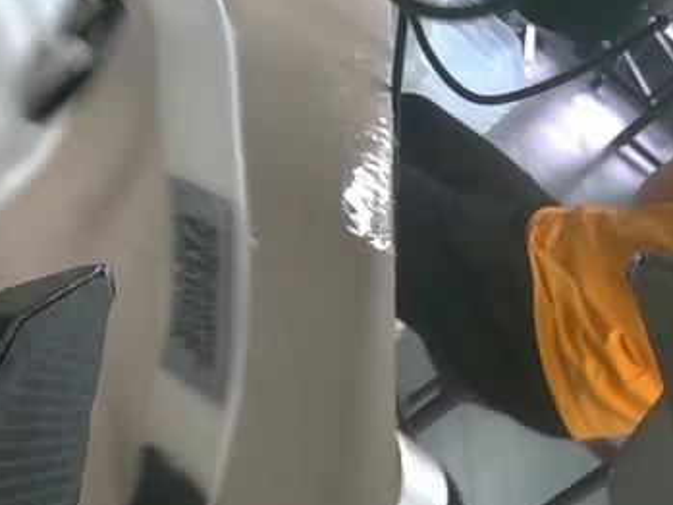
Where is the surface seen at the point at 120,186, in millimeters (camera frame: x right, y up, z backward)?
(-62, 19, -217)

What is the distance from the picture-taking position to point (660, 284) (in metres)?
0.097

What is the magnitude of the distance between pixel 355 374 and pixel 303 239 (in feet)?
0.172

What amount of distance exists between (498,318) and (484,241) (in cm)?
10.2

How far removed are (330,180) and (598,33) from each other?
0.471 feet

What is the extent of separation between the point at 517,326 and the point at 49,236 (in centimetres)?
85.6

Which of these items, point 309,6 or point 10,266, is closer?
point 10,266

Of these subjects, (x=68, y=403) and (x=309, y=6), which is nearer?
(x=68, y=403)

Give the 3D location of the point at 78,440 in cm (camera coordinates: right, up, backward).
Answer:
(-3.1, -2.2, -8.9)

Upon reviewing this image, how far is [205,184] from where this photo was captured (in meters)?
0.138

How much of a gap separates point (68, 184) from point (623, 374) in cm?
88.1

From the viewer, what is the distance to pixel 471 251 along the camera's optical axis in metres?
0.994

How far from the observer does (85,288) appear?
3.66 inches

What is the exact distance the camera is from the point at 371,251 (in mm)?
283

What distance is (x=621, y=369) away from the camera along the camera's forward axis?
954 mm

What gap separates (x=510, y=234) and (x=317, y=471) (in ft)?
2.866

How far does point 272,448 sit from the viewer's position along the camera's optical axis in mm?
192

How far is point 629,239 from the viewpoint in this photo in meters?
1.002

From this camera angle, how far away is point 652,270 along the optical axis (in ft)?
0.326

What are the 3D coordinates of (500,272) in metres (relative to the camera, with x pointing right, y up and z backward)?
(0.210, -0.025, -0.994)

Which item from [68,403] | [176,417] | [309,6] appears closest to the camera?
[68,403]

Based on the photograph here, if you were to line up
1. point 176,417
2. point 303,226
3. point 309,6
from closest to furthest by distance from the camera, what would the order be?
point 176,417 → point 303,226 → point 309,6

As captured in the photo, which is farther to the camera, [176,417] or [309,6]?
[309,6]
